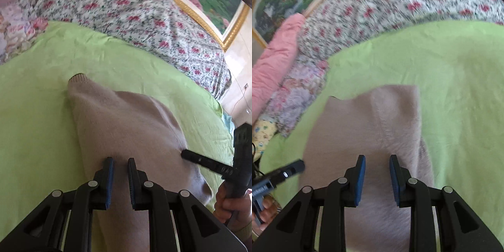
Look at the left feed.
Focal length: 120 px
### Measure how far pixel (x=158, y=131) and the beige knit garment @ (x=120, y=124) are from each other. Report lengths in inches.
Around 2.8 in, point to point.

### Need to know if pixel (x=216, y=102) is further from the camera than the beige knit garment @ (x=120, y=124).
yep

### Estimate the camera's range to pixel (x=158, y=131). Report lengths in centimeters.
Approximately 19.9 cm.

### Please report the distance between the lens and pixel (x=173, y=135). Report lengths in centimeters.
The depth is 21.7 cm.

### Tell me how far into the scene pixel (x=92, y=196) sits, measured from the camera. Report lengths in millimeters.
It's 66 mm away.

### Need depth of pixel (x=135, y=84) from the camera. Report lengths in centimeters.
Close to 37.4 cm.

